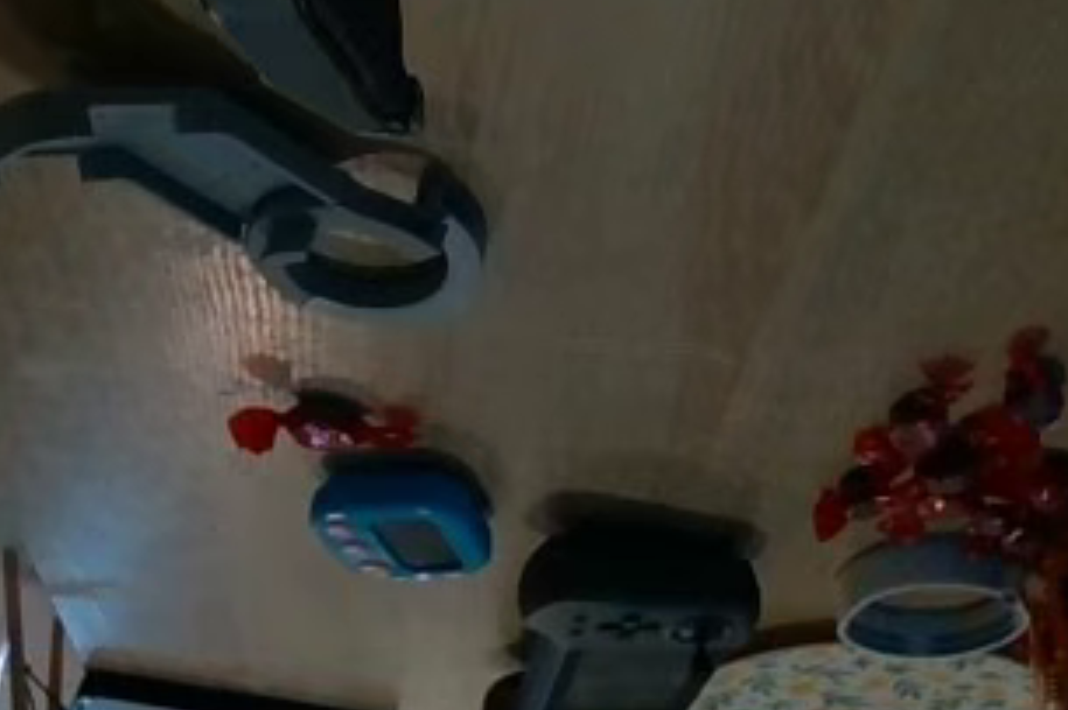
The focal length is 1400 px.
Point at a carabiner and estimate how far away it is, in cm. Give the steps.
Position in the image: (229, 187)
Edge pixels: (6, 101), (476, 263)
Size in pixels = sqrt((476 - 6)**2 + (263 - 101)**2) = 497 px
True size ~ 12.1 cm
Distance from the camera = focal length * true size / size in pixels = 1400 * 12.1 / 497 = 34.1 cm
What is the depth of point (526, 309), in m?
0.401
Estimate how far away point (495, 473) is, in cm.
48.6
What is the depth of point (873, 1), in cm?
30.1
